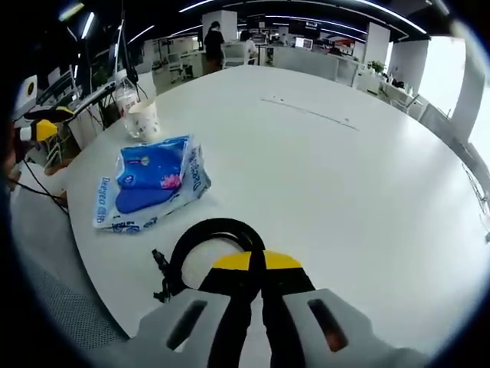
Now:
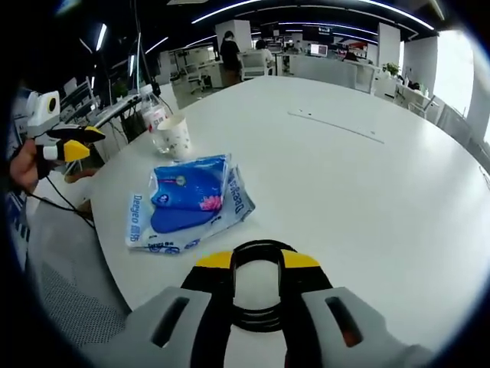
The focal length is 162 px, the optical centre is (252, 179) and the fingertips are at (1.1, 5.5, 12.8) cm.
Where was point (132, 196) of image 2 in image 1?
[100, 179]
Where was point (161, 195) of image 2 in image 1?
[127, 175]
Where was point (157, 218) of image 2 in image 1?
[121, 198]
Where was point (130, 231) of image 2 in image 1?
[97, 213]
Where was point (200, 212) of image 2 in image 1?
[160, 191]
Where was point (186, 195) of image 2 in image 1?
[149, 175]
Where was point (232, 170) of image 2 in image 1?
[194, 150]
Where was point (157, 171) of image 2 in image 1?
[123, 152]
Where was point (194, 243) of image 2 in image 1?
[153, 221]
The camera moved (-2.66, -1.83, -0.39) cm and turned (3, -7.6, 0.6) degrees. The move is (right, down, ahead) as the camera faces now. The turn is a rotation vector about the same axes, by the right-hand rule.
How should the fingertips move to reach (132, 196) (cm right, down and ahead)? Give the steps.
In image 1: (100, 179)
Lens distortion: too large to triangulate
Depth ≈ 22.8 cm
Right of the camera ≈ -21.3 cm
Down from the camera ≈ 3.0 cm
From the fingertips = (right, down, depth) − fingertips = (-21.3, 3.0, 22.8) − (1.1, 5.5, 12.8) = (-22.4, -2.5, 10.0) cm
Between the fingers? no
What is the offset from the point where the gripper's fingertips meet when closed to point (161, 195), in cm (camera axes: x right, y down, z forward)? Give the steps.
In image 1: (127, 175)
Lens distortion: too large to triangulate
Depth ≈ 23.6 cm
Right of the camera ≈ -14.8 cm
Down from the camera ≈ 2.6 cm
From the fingertips = (right, down, depth) − fingertips = (-14.8, 2.6, 23.6) − (1.1, 5.5, 12.8) = (-15.9, -2.9, 10.8) cm
Between the fingers? no
